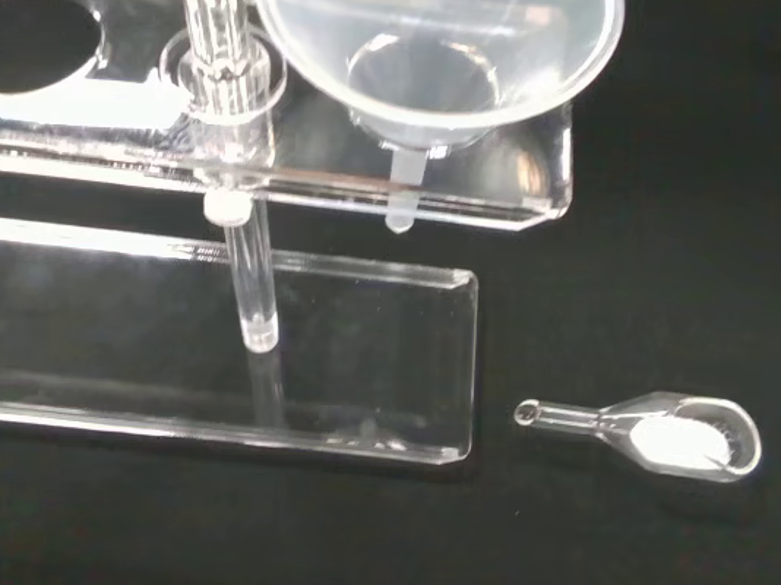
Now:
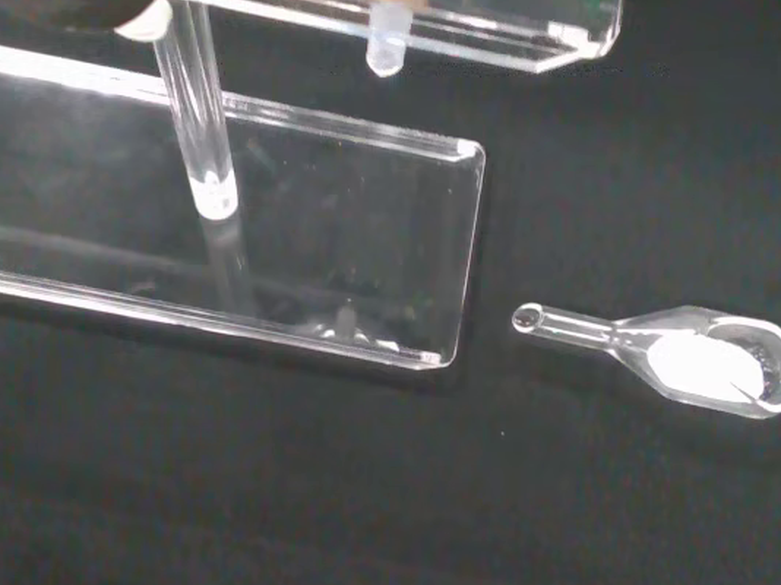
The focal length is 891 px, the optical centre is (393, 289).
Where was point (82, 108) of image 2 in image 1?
[144, 272]
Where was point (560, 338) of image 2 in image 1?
[556, 427]
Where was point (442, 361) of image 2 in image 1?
[460, 455]
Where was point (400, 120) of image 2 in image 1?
[404, 258]
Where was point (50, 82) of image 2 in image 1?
[116, 252]
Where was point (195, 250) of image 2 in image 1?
[243, 380]
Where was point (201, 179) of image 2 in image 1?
[249, 320]
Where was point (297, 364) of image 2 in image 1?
[338, 468]
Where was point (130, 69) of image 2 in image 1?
[183, 236]
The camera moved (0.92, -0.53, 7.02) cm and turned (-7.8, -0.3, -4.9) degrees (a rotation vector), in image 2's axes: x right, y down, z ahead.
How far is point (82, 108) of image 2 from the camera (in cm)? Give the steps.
Same point in image 1: (144, 272)
Lens distortion: small
With the camera's turn undone = (144, 272) rotated by (7.8, 0.3, 4.9) degrees = (153, 128)
Disparity in x = 153 − 82 = 71 px
Pixels from centre = 153 − 393 = -240 px
Depth = (focal length × move right − pixels from centre × move ahead) / disparity = (891 × 0.92 − (-240) × 7.02) / 71 = (819.72 − (-1684.8)) / 71 = 2504.52 / 71 = 35.3 cm
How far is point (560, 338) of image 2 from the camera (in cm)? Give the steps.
Same point in image 1: (556, 427)
Lens distortion: small
With the camera's turn undone = (556, 427) rotated by (7.8, 0.3, 4.9) degrees = (552, 318)
Disparity in y = 318 − 338 = -20 px
Pixels from centre = 318 − 289 = 29 px
Depth = (focal length × move down − pixels from centre × move ahead) / disparity = (891 × (-0.53) − 29 × 7.02) / (-20) = (-472.23 − 203.58) / (-20) = -675.81 / (-20) = 33.8 cm
